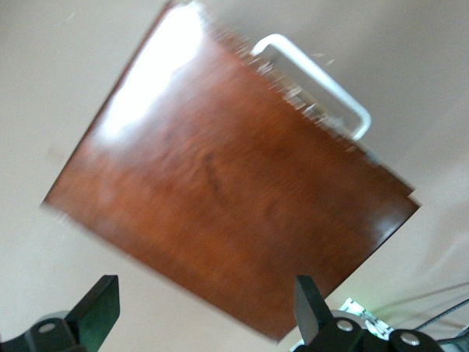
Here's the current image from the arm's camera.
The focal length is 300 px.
Input: Must the end effector translate rightward to align with the white handle?
a. Yes
b. No
Output: a
Input: If the end effector travels 40 centimetres straight along where it's pointed, does it stop short of the white handle?
a. Yes
b. No
Output: b
